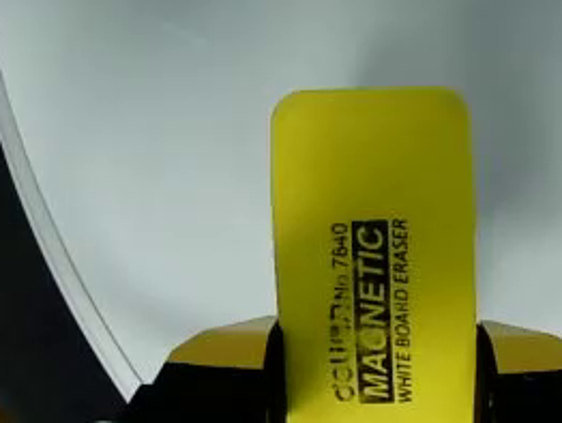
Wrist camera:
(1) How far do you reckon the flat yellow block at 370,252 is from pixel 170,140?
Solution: 14.4 centimetres
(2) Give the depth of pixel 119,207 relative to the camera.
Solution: 22.1 centimetres
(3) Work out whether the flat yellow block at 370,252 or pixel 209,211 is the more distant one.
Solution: Pixel 209,211
